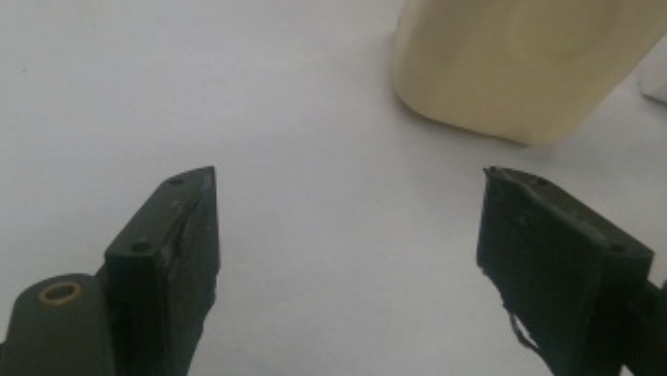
**Question:** how far away is the point @ column 541, row 31 from the camera in this shot
A rough figure will do.
**Answer:** 7 in.

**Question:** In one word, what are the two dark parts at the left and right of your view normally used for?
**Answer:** Grasping

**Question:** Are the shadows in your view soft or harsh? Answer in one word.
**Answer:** Soft

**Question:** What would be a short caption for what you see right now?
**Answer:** Open gripper near a cream-coloured object

